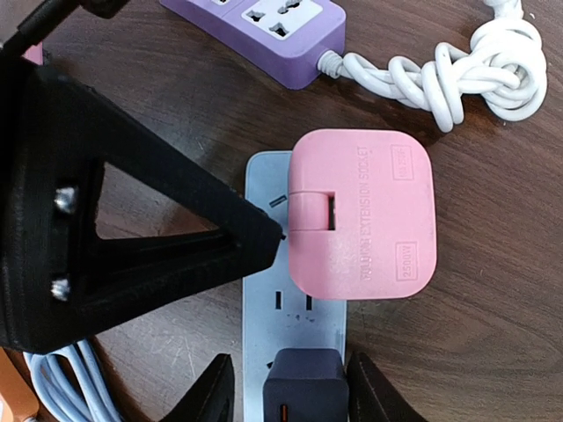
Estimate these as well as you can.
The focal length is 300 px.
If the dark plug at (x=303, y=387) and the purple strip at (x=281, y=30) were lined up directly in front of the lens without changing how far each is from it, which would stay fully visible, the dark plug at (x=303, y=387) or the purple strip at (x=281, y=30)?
the dark plug
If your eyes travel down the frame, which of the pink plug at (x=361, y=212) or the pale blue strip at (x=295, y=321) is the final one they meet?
the pale blue strip
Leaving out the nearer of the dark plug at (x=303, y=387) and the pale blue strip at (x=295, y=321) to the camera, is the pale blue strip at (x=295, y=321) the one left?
yes
